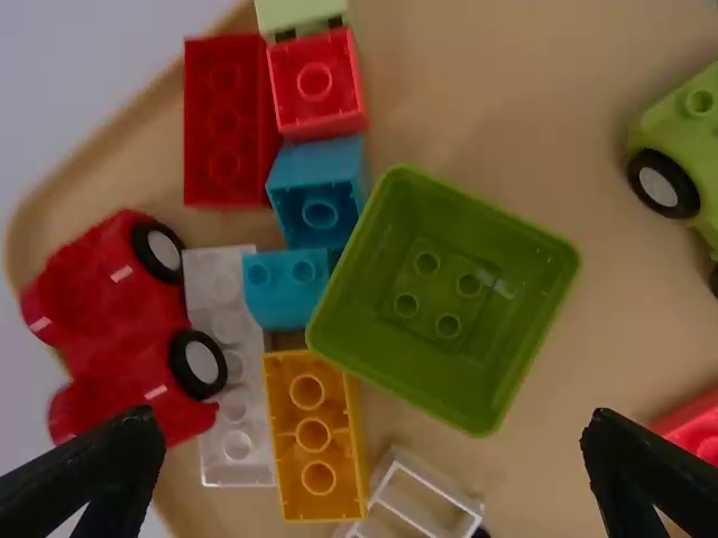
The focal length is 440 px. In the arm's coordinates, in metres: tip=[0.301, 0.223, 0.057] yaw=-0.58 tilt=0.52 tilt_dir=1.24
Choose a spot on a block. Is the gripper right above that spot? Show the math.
Block: at (444, 294)
Spot straight below the gripper: (388, 391)
Error right in the image ~ 0.018 m
Error up in the image ~ 0.030 m
Image right, in the arm's axes = (cos(yaw), sin(yaw)) = (cos(-0.58), sin(-0.58)) = (0.836, -0.548)
Image up, in the arm's axes = (-sin(yaw), cos(yaw)) = (0.548, 0.836)
Move = error right * image right + error up * image up = 0.018 * (0.836, -0.548) + 0.030 * (0.548, 0.836) = (0.031, 0.015) m
Target = tip + move = (0.301, 0.223) + (0.031, 0.015) = (0.332, 0.238) m
Distance to move = sqrt(0.031**2 + 0.015**2) = 0.034 m
Lined up (within 0.02 m)? 0.034 >= 0.02, so no
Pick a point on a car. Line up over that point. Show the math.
Car: at (671, 170)
Spot straight below the gripper: (388, 391)
Error right in the image ~ 0.093 m
Error up in the image ~ 0.070 m
Image right, in the arm's axes = (cos(yaw), sin(yaw)) = (cos(-0.58), sin(-0.58)) = (0.836, -0.548)
Image up, in the arm's axes = (-sin(yaw), cos(yaw)) = (0.548, 0.836)
Move = error right * image right + error up * image up = 0.093 * (0.836, -0.548) + 0.070 * (0.548, 0.836) = (0.116, 0.008) m
Target = tip + move = (0.301, 0.223) + (0.116, 0.008) = (0.417, 0.231) m
Distance to move = sqrt(0.116**2 + 0.008**2) = 0.116 m
Lined up before the move (within 0.02 m)? 0.116 >= 0.02, so no
